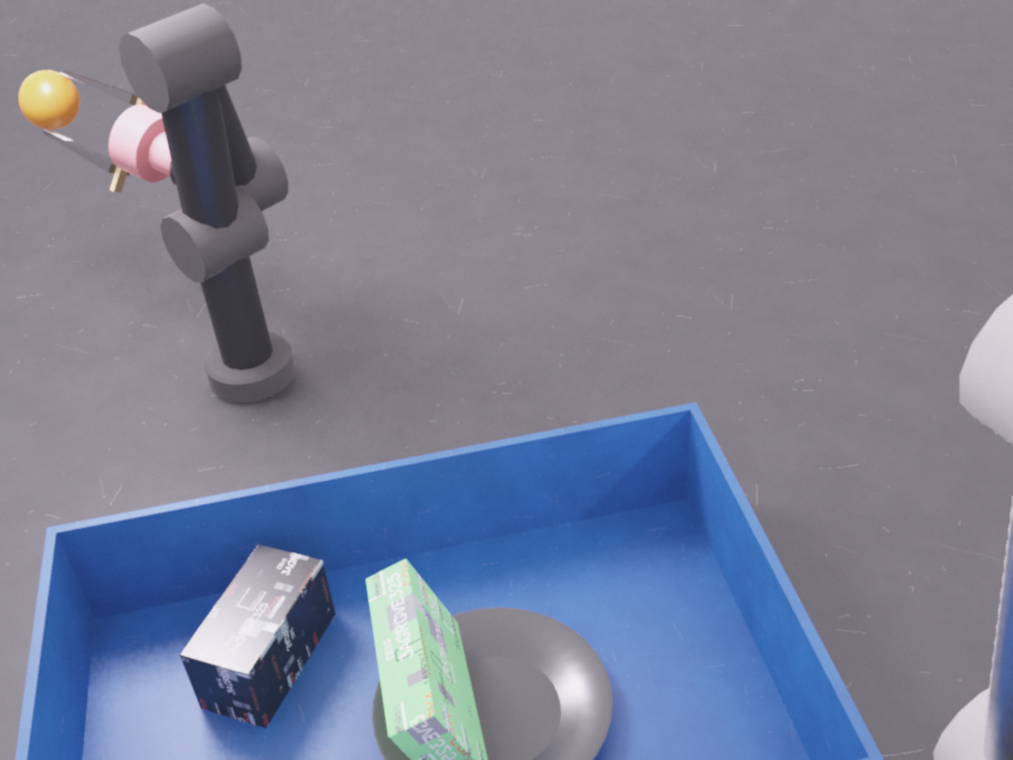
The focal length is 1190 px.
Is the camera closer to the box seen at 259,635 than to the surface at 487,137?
Yes.
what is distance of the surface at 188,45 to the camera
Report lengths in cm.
Around 109.4 centimetres.
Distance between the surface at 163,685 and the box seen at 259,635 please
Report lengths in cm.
Looks like 12.8 centimetres.
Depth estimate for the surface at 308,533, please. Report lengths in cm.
Estimated at 110.8 centimetres.
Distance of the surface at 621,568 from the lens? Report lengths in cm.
The surface at 621,568 sits about 112.0 centimetres away.
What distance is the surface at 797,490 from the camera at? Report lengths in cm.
Looks like 118.7 centimetres.
